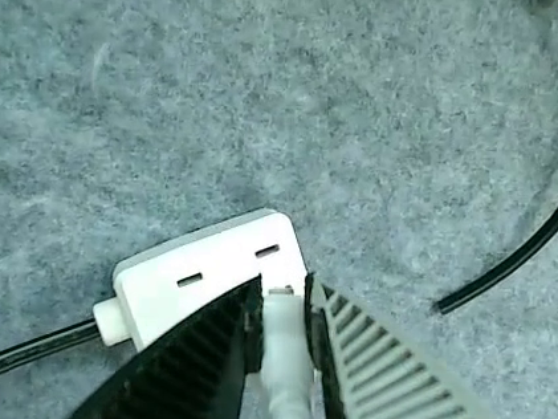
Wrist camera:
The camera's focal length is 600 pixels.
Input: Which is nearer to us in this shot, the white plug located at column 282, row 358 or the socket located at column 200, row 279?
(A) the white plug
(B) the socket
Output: (A)
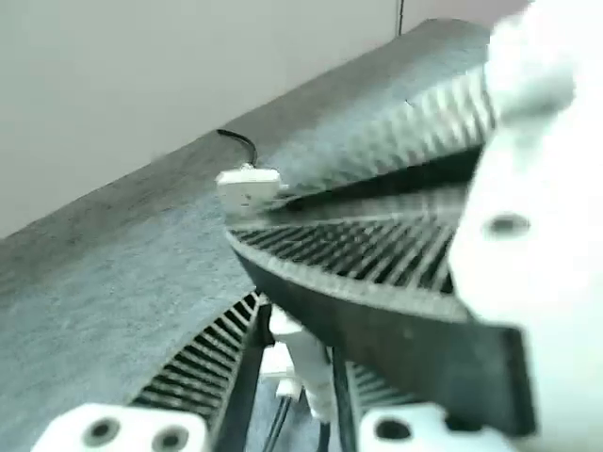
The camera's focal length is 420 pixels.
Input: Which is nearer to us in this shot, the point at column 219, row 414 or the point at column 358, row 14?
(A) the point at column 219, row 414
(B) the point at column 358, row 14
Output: (A)
